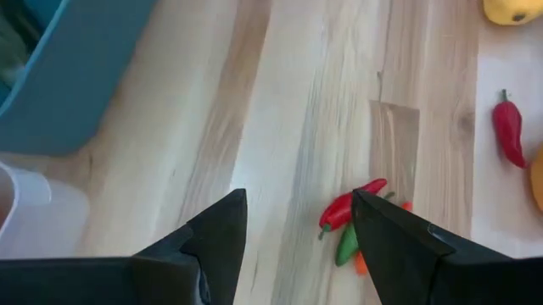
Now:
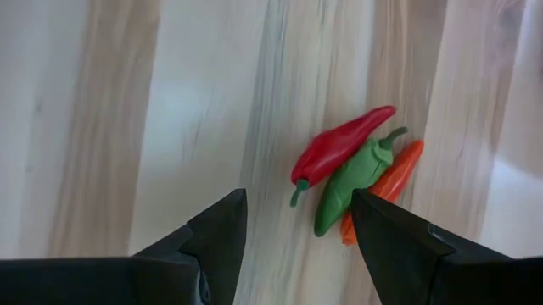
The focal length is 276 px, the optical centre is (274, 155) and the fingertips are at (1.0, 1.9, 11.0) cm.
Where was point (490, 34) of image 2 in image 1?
[453, 133]
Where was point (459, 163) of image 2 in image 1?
[442, 220]
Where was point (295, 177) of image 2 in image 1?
[322, 223]
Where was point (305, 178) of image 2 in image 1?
[328, 223]
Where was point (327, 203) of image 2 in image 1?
[344, 243]
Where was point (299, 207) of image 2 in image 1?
[325, 245]
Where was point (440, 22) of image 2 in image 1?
[416, 127]
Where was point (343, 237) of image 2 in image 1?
[356, 267]
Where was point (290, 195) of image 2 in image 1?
[318, 234]
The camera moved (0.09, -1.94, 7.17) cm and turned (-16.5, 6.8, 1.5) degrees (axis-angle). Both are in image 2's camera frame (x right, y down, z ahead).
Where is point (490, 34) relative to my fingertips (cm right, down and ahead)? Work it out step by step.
Same point in image 1: (453, 133)
Lens distortion: small
With the camera's turn undone = (453, 133) rotated by (16.5, -6.8, -1.5) degrees = (418, 49)
Disparity in x = 418 - 490 = -72 px
Pixels from centre = 418 - 274 = 144 px
Depth = (focal length * move right - pixels from centre * move ahead) / disparity = (276 * 0.09 - 144 * 7.17) / (-72) = (24.84 - 1032.48) / (-72) = -1007.64 / (-72) = 14.0 cm
Right of the camera ~ 11.2 cm
Down from the camera ~ -6.2 cm
From the fingertips = (right, down, depth) - fingertips = (11.2, -6.2, 14.0) - (1.0, 1.9, 11.0) = (10.2, -8.1, 3.0) cm
Between the fingers? no
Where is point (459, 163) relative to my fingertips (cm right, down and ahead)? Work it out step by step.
Same point in image 1: (442, 220)
Lens distortion: small
With the camera's turn undone = (442, 220) rotated by (16.5, -6.8, -1.5) degrees = (397, 134)
Disparity in x = 397 - 459 = -62 px
Pixels from centre = 397 - 274 = 123 px
Depth = (focal length * move right - pixels from centre * move ahead) / disparity = (276 * 0.09 - 123 * 7.17) / (-62) = (24.84 - 881.91) / (-62) = -857.07 / (-62) = 13.8 cm
Right of the camera = (x - centre x) * depth / focal length = (459 - 274) * 13.8 / 276 = 9.2 cm
Down from the camera = (y - centre y) * depth / focal length = (163 - 155) * 13.8 / 276 = 0.4 cm
From the fingertips = (right, down, depth) - fingertips = (9.2, 0.4, 13.8) - (1.0, 1.9, 11.0) = (8.2, -1.5, 2.8) cm
Between the fingers? no
